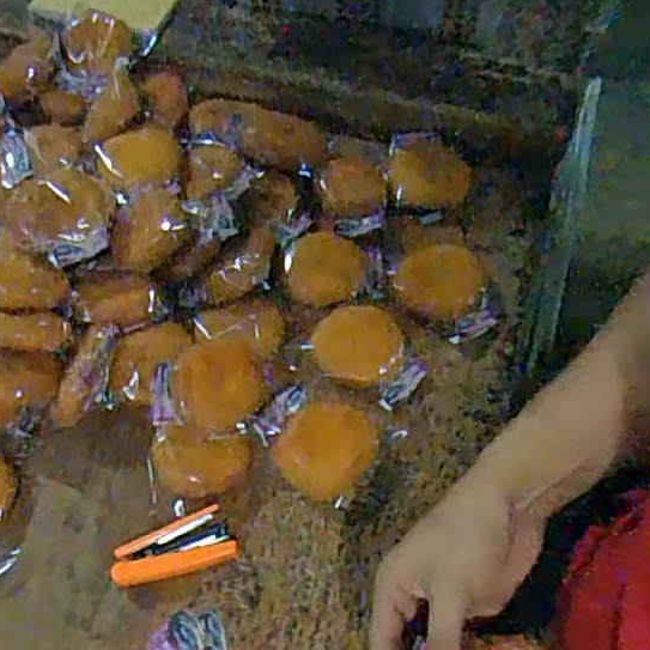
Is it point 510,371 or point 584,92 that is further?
point 584,92

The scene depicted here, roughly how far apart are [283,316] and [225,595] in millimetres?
251

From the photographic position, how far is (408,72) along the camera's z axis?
828mm

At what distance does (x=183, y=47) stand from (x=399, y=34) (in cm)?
24.3

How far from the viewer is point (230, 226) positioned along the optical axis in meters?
0.668

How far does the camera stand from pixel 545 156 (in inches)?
30.49

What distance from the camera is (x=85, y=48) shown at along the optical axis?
0.789 m

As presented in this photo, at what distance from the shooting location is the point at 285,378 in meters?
0.629

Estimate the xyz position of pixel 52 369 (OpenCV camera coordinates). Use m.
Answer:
(-0.242, 0.040, 0.620)

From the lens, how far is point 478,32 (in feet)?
2.595

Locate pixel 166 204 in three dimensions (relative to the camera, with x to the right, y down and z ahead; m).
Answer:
(-0.153, -0.116, 0.688)

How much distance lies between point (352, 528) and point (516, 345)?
0.772 feet

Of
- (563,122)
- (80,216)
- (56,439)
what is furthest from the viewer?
(563,122)

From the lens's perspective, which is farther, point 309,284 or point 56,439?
point 309,284

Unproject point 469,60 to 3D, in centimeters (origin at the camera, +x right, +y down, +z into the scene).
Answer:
(16.1, -29.5, 81.7)

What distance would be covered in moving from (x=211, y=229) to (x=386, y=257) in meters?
0.176

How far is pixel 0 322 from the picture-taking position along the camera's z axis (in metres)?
0.614

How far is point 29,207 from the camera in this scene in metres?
0.674

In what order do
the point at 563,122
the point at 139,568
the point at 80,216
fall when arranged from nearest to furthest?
the point at 139,568, the point at 80,216, the point at 563,122

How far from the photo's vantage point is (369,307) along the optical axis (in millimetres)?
688

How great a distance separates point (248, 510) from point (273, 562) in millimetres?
47

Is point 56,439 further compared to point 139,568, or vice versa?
point 56,439

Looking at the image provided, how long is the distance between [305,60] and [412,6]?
0.428 ft
